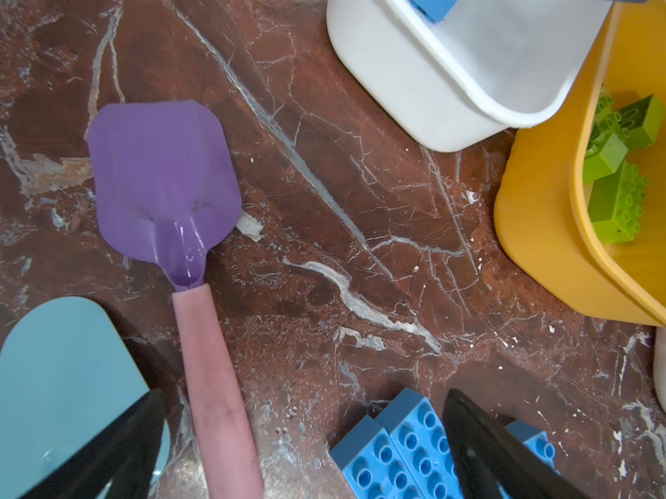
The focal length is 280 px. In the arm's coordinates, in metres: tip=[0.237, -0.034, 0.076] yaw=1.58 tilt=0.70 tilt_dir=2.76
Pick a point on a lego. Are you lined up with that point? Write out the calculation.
Lego: at (618, 191)
Going straight down, the gripper lands at: (261, 365)
Offset right in the image ≈ 0.309 m
Offset up in the image ≈ 0.122 m
Image right, in the arm's axes = (cos(yaw), sin(yaw)) = (cos(1.58), sin(1.58)) = (-0.009, 1.000)
Image up, in the arm's axes = (-sin(yaw), cos(yaw)) = (-1.000, -0.009)
Move = offset right × image right + offset up × image up = 0.309 × (-0.009, 1.000) + 0.122 × (-1.000, -0.009) = (-0.125, 0.308) m
New position = tip + move = (0.237, -0.034) + (-0.125, 0.308) = (0.112, 0.274) m
Length of the move = √((-0.125)² + 0.308²) = 0.332 m
Lined up (within 0.02 m)? 0.332 ≥ 0.02, so no
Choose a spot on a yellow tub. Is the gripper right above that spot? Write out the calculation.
Yellow tub: at (632, 297)
Going straight down, the gripper lands at: (261, 365)
Offset right in the image ≈ 0.212 m
Offset up in the image ≈ 0.035 m
Image right, in the arm's axes = (cos(yaw), sin(yaw)) = (cos(1.58), sin(1.58)) = (-0.009, 1.000)
Image up, in the arm's axes = (-sin(yaw), cos(yaw)) = (-1.000, -0.009)
Move = offset right × image right + offset up × image up = 0.212 × (-0.009, 1.000) + 0.035 × (-1.000, -0.009) = (-0.037, 0.212) m
New position = tip + move = (0.237, -0.034) + (-0.037, 0.212) = (0.200, 0.178) m
Length of the move = √((-0.037)² + 0.212²) = 0.215 m
Lined up (within 0.02 m)? 0.215 ≥ 0.02, so no
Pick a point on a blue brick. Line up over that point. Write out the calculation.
Blue brick: at (408, 418)
Going straight down, the gripper lands at: (261, 365)
Offset right in the image ≈ 0.082 m
Offset up in the image ≈ -0.030 m
Image right, in the arm's axes = (cos(yaw), sin(yaw)) = (cos(1.58), sin(1.58)) = (-0.009, 1.000)
Image up, in the arm's axes = (-sin(yaw), cos(yaw)) = (-1.000, -0.009)
Move = offset right × image right + offset up × image up = 0.082 × (-0.009, 1.000) + (-0.030) × (-1.000, -0.009) = (0.029, 0.082) m
New position = tip + move = (0.237, -0.034) + (0.029, 0.082) = (0.266, 0.048) m
Length of the move = √(0.029² + 0.082²) = 0.087 m
Lined up before the move (within 0.02 m)? 0.087 ≥ 0.02, so no
